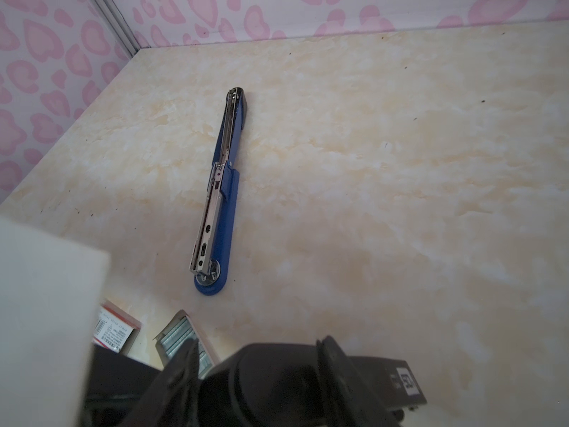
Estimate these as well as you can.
- the blue stapler located at (x=213, y=243) horizontal offset from tool tip: Left by 0.045 meters.
- the blue stapler located at (x=213, y=243) approach depth from the jaw tips: 0.156 meters.
